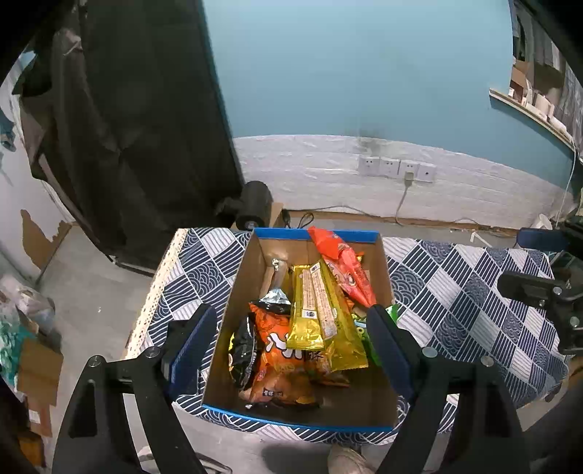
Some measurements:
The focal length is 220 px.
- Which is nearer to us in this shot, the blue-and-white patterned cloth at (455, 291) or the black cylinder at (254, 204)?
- The blue-and-white patterned cloth
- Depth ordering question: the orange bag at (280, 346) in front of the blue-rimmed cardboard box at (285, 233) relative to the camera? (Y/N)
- Y
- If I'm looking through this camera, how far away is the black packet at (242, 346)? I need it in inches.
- 10.7 inches
